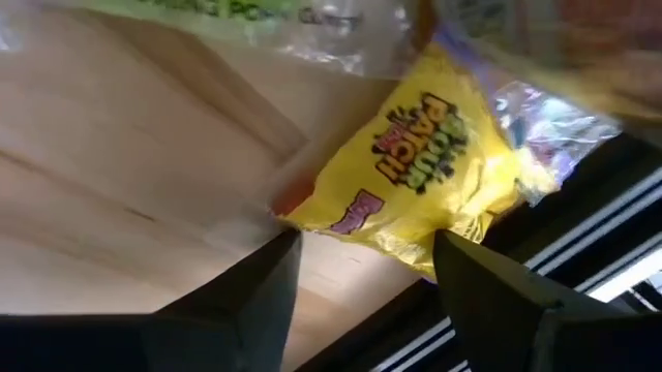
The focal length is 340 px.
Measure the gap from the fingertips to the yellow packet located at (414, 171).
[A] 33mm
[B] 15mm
[A]
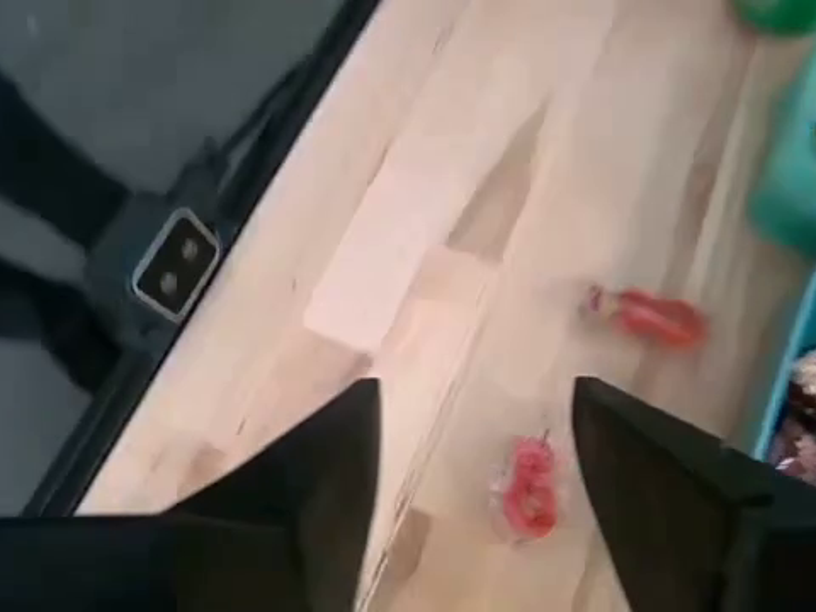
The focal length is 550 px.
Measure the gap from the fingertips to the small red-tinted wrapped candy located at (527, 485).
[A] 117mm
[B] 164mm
[B]
